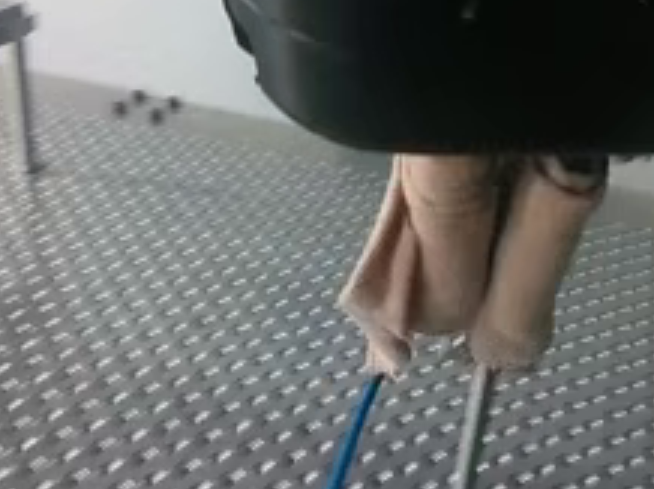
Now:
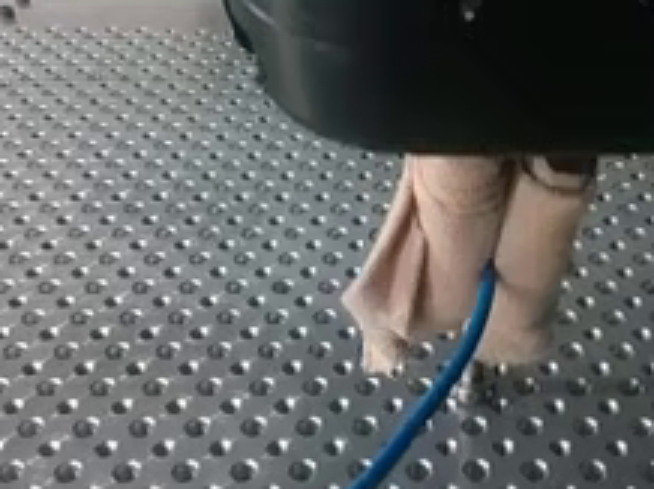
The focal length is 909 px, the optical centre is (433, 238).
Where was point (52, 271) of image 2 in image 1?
[136, 343]
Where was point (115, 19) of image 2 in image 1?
[249, 138]
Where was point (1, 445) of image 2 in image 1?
[47, 487]
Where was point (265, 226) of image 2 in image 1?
[322, 340]
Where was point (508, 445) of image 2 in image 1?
out of view
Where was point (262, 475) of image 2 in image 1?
out of view
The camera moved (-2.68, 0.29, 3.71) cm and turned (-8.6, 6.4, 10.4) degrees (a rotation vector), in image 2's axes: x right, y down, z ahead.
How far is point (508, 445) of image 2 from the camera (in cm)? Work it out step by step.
Same point in image 1: out of view, so can't triangulate
Depth by eye ≈ 32.5 cm
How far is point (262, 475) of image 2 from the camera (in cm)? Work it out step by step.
Same point in image 1: out of view, so can't triangulate
Depth by eye ≈ 31.3 cm
